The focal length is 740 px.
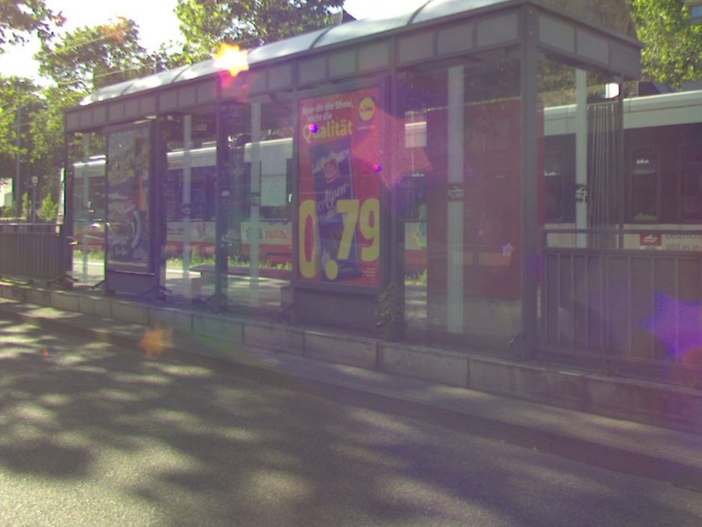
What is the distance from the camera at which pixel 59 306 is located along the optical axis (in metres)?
11.1

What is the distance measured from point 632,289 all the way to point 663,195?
294 inches

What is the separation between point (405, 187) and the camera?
623 cm

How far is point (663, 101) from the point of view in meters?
11.2

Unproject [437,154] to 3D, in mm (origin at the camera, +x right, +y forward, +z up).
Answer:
(736, 6115, 889)

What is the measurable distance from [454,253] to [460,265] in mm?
116

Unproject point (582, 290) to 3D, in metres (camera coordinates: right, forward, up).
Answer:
(1.59, 4.93, -0.18)

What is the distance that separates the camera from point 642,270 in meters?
4.55

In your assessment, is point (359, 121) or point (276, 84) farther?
point (276, 84)

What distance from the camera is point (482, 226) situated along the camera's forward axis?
18.9ft

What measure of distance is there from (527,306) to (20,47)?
61.5ft

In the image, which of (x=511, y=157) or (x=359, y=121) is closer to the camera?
(x=511, y=157)

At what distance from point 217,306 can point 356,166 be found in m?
3.48

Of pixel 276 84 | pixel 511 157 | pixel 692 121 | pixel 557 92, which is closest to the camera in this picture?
pixel 511 157

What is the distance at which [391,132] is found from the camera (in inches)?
247

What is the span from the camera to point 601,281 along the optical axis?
4.78 metres

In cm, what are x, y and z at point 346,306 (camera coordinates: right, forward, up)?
(-2, 676, -36)

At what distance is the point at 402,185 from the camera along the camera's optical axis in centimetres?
628

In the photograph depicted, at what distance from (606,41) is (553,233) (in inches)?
75.8

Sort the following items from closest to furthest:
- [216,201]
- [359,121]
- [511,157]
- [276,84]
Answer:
1. [511,157]
2. [359,121]
3. [276,84]
4. [216,201]

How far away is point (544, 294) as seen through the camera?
5.09 m

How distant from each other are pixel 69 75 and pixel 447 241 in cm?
5466

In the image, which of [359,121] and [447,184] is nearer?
[447,184]
